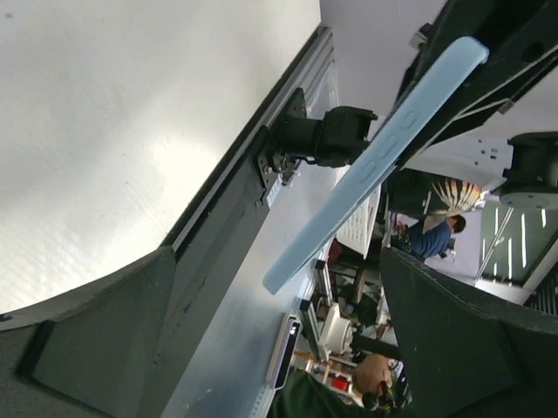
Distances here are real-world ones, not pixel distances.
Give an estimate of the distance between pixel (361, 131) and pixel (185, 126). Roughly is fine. The distance is about 27 cm.
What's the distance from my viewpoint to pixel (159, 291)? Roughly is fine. Estimated at 13 cm.
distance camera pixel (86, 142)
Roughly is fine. It's roughly 26 cm from the lens.
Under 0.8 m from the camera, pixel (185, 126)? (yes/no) yes
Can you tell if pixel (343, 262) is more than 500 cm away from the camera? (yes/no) no
